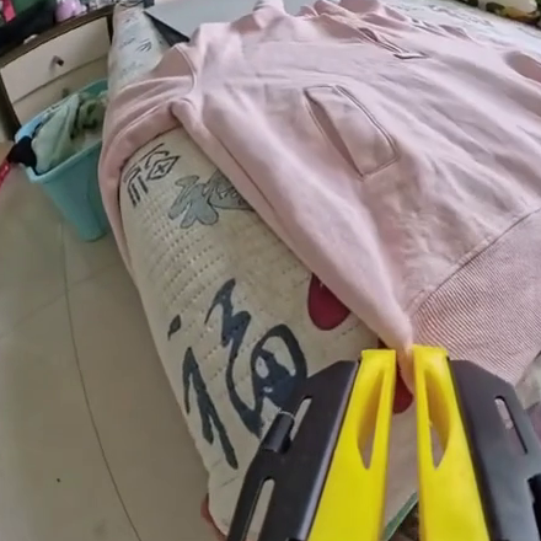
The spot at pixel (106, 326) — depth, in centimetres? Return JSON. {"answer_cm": 97.5}
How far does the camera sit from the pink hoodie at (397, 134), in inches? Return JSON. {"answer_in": 11.0}
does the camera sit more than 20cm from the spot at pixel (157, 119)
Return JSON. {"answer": true}
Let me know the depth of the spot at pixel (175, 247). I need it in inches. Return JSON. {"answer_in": 11.5}
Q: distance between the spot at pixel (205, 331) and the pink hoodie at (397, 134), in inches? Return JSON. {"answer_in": 8.7}
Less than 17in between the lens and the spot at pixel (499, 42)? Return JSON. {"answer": false}
